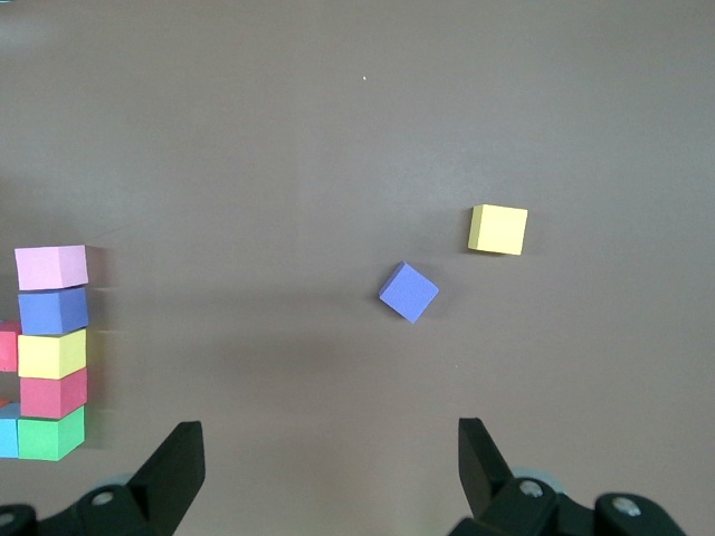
### Which way do you tap the pink foam cube seen at 11,328, right or left in this view, to open the gap between it and the purple block seen at 408,290?
left

### Starting at the pink block seen at 48,399 in the picture, which horizontal direction leads toward the purple block seen at 408,290, left or right?
right

### Someone facing the camera is told to glance toward the pink block seen at 48,399. With 12 o'clock straight ahead, should they glance nearer 9 o'clock or 3 o'clock?
3 o'clock

### Would it be wrong to say the yellow block seen at 46,356 is in the left half of the picture?
no

